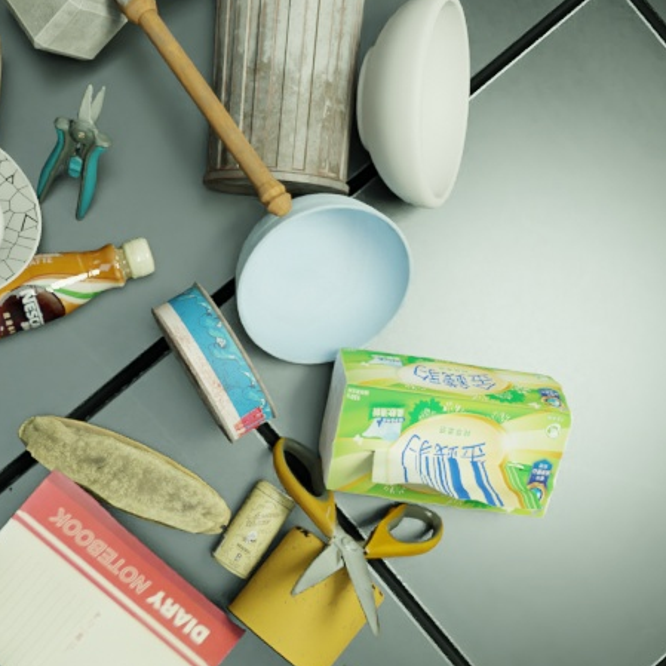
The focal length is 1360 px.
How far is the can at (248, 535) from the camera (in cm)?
116.4
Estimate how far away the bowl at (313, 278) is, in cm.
114.2
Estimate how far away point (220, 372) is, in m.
1.097
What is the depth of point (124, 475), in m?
1.134
